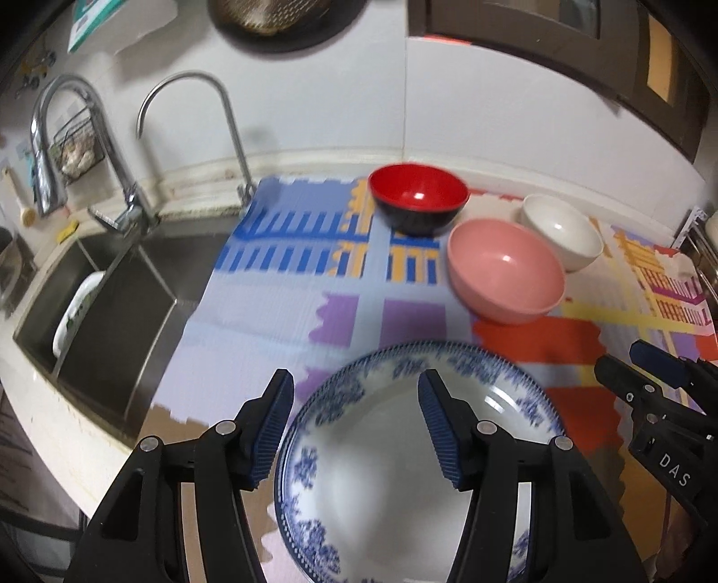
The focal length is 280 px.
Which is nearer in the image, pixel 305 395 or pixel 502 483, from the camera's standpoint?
pixel 502 483

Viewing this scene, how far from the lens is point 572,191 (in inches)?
13.31

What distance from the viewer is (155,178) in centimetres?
42.5

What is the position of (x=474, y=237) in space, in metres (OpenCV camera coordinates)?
(0.125, -0.071, 0.266)

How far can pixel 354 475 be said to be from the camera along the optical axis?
0.164 m

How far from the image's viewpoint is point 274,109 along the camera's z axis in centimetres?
32.8

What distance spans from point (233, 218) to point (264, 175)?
0.298ft

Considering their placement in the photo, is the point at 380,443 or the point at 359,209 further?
the point at 359,209

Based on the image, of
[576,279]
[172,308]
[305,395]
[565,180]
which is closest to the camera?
[305,395]

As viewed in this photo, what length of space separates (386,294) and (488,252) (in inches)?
4.89

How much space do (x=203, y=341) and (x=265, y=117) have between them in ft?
1.119

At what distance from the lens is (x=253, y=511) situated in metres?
0.153

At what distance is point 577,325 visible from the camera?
23.7 cm

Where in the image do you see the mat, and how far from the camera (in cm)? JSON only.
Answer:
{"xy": [269, 305], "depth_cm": 27.2}

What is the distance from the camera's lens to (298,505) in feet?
0.458

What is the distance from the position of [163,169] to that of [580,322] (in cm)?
73.8

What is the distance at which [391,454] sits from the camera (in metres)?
0.173

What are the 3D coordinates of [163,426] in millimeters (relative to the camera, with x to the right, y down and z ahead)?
(-180, 114, 193)
